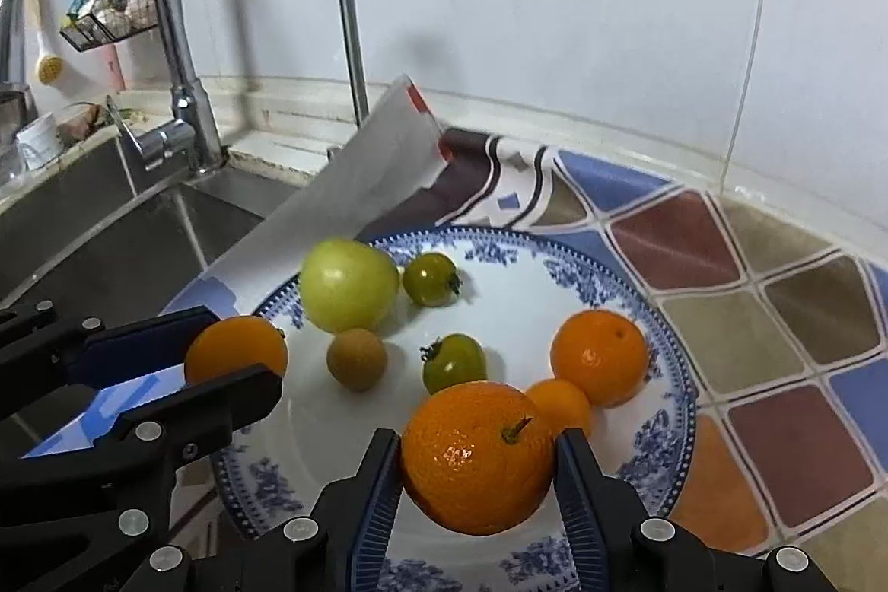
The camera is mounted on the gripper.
What's the minimum gripper opening that fits around the brown round fruit? A rough figure will do.
3 cm.

distance the desk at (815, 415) and the pale green apple at (348, 284)
A rough figure will do.
24 cm.

Do you know how wide the stemmed orange is? A rough figure will do.
4 cm.

Please report the distance between the lens and the stemmed orange. A rough figure will do.
11 cm.

